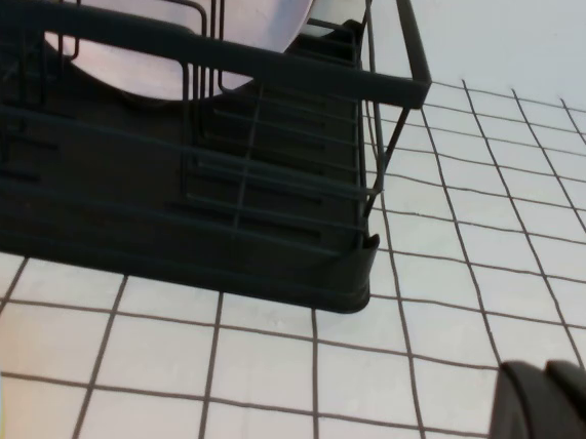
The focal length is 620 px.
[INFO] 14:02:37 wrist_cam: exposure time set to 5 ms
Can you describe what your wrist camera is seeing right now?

A black rack with wire bars and a solid tray-like base stands on a white surface marked with dark grid lines. A pale, round-edged item is partly visible in the rack at the top. A blurry dark shape, probably part of your gripper, shows in the bottom right corner.

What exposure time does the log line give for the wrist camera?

5 ms

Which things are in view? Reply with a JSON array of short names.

["black rack", "pale round-edged item", "white surface with grid lines", "blurry dark shape at the corner"]

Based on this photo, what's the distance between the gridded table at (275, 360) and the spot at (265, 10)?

Approximately 235 mm.

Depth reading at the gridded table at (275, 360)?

Looks like 282 mm.

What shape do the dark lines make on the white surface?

They cross to form a grid of squares, which look slanted from your viewpoint.

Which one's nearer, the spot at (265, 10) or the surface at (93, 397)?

It looks like the surface at (93, 397) is nearer.

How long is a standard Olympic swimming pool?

A standard Olympic swimming pool is 50 metres long.

